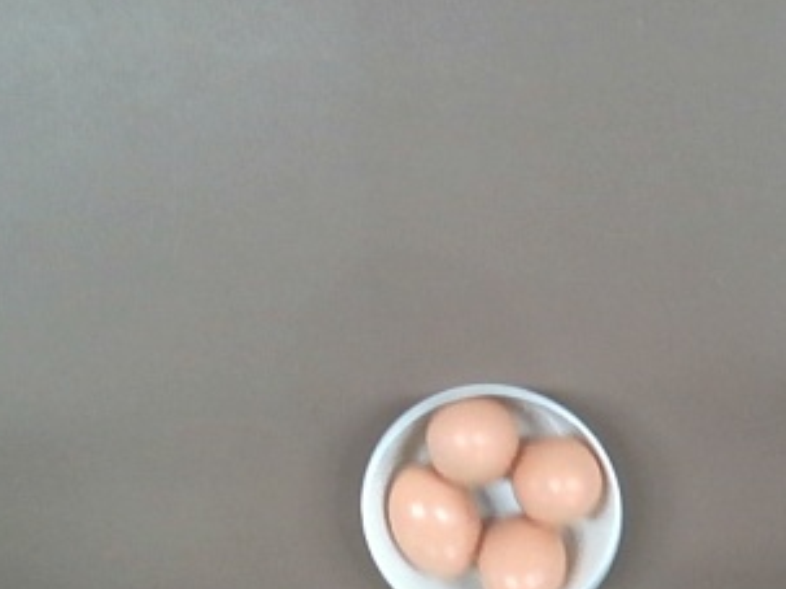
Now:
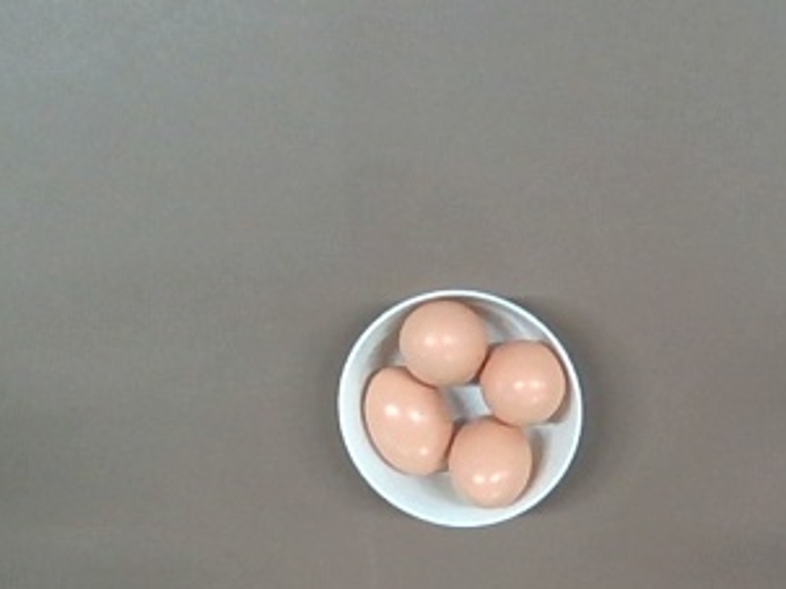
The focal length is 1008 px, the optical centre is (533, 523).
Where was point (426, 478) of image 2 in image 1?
[454, 580]
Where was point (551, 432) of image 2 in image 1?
[586, 529]
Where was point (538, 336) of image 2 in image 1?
[572, 431]
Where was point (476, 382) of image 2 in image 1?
[507, 478]
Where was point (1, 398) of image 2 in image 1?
[0, 500]
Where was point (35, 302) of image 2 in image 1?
[36, 400]
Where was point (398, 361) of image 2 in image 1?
[424, 459]
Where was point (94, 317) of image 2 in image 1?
[100, 415]
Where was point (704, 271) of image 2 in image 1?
[744, 359]
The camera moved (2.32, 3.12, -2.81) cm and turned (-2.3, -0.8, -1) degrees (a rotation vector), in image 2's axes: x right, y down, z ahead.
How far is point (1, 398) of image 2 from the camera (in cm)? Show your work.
In image 1: (0, 500)
Lens distortion: small
With the camera's turn undone = (0, 500) rotated by (2.3, 0.8, 1) degrees = (18, 451)
Parallax in y = 451 - 398 = 53 px
Pixels from centre = 451 - 523 = -72 px
Depth = (focal length * move down - pixels from centre * move ahead) / parallax = (1008 * 3.12 - (-72) * (-2.81)) / 53 = (3144.96 - 202.32) / 53 = 2942.64 / 53 = 55.5 cm
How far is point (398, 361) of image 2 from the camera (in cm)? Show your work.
In image 1: (424, 459)
Lens distortion: small
With the camera's turn undone = (424, 459) rotated by (2.3, 0.8, 1) degrees = (439, 417)
Parallax in y = 417 - 361 = 56 px
Pixels from centre = 417 - 523 = -106 px
Depth = (focal length * move down - pixels from centre * move ahead) / parallax = (1008 * 3.12 - (-106) * (-2.81)) / 56 = (3144.96 - 297.86) / 56 = 2847.1 / 56 = 50.8 cm
